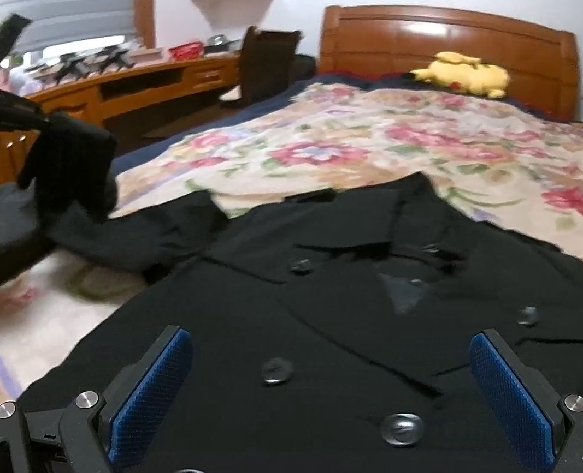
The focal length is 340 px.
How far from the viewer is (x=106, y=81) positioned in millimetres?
1089

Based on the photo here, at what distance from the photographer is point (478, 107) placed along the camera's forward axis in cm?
118.9

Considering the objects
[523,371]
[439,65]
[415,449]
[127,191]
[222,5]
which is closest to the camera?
[523,371]

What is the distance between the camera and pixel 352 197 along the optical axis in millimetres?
424

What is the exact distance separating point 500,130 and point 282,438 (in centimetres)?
120.3

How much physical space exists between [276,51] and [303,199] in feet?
3.88

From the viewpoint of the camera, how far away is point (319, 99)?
1364 mm

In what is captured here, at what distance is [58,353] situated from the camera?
0.24 metres

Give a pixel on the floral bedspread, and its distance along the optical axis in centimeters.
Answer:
(423,144), 77.6 centimeters

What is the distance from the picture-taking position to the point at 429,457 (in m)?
0.15

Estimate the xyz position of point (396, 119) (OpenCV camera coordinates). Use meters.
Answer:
(0.349, -0.399, 1.048)

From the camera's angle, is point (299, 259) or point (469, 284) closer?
point (469, 284)

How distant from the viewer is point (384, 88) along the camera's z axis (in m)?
1.44

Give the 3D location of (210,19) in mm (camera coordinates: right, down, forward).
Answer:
(-621, -1525, 1980)

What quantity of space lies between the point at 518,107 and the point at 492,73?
7.96 inches

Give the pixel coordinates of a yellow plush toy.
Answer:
[461, 73]

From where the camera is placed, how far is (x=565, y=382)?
6.47 inches

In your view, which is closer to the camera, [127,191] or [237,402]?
[237,402]

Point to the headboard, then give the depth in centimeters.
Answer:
(450, 35), 138.7 centimeters

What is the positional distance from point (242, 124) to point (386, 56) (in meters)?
1.06

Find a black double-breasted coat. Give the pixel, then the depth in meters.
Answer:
[341, 334], 0.250 meters
